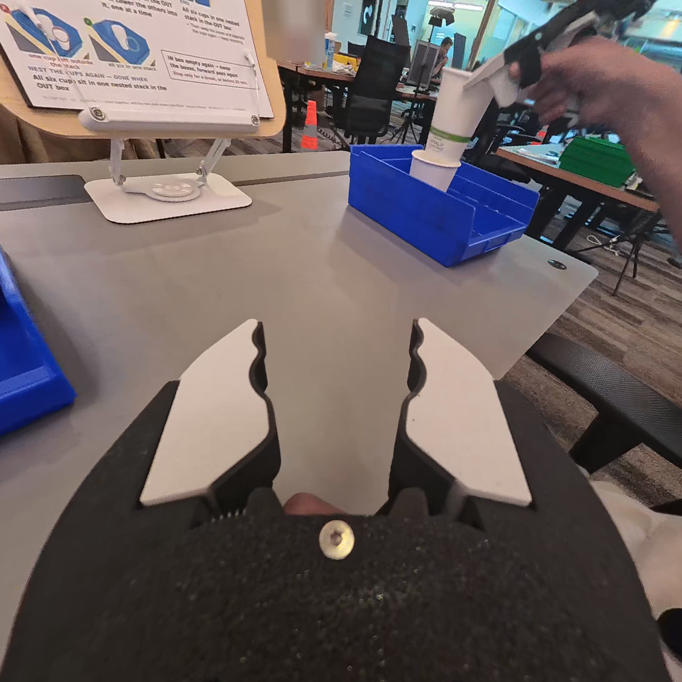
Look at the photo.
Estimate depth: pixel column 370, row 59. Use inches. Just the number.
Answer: 91.3
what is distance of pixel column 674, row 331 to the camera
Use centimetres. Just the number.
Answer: 186.9
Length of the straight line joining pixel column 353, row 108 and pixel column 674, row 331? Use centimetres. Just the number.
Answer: 298.6
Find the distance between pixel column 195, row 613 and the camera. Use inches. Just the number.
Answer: 1.6
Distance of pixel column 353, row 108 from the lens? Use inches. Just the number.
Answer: 101.3
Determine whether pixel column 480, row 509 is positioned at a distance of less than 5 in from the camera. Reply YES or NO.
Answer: YES
